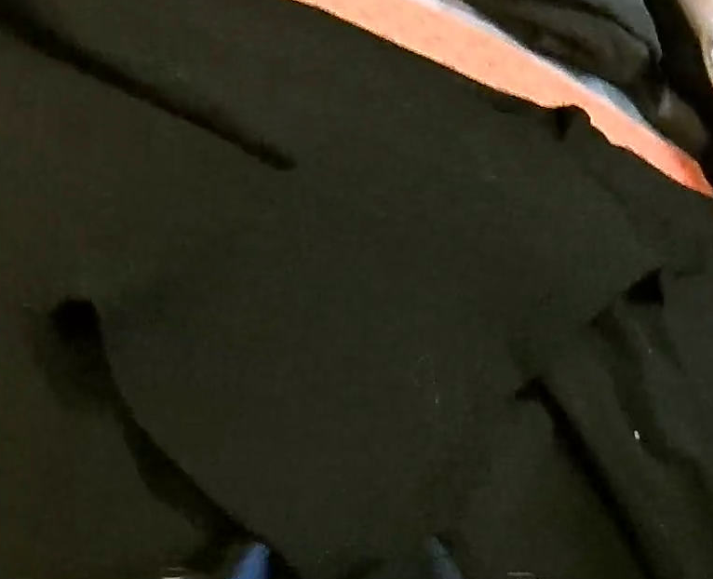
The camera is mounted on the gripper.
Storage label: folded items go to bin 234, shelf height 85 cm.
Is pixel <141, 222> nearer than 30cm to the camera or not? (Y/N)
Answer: Y
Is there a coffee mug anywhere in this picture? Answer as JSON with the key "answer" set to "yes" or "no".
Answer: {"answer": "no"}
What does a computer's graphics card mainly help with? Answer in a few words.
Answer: Rendering images and video
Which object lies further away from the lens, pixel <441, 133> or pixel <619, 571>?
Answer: pixel <441, 133>
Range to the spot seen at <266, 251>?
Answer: 22.2cm
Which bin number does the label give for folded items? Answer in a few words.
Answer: Bin 234
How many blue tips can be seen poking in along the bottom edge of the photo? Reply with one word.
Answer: Two
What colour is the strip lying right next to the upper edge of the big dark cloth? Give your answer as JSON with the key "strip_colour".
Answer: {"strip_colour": "orange"}
